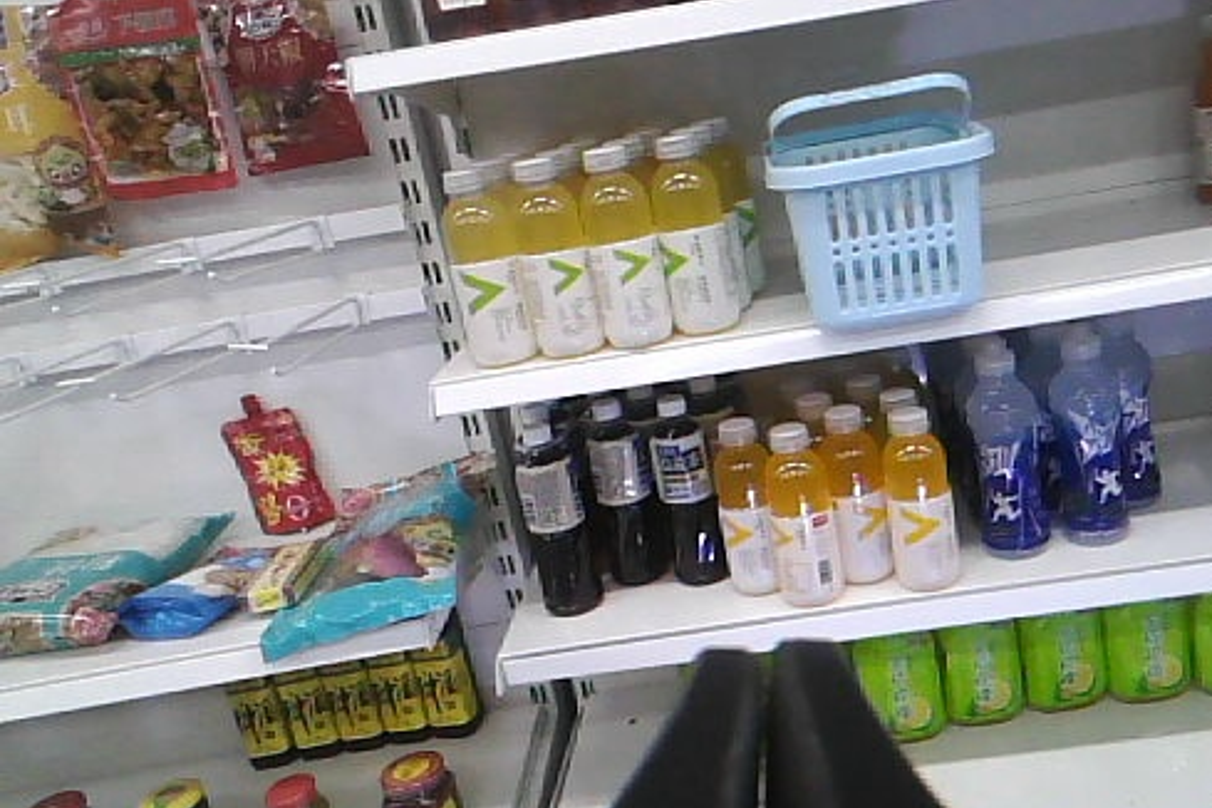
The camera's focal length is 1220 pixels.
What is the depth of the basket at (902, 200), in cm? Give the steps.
True span ~ 16.0 cm
Edges: (791, 221), (976, 187)
Span in pixels = sqrt((976 - 791)**2 + (221 - 187)**2) = 188 px
Depth = focal length * true span / span in pixels = 1220 * 16.0 / 188 = 103.8 cm
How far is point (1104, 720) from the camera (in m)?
1.406
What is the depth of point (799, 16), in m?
1.032
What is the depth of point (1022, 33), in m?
1.382
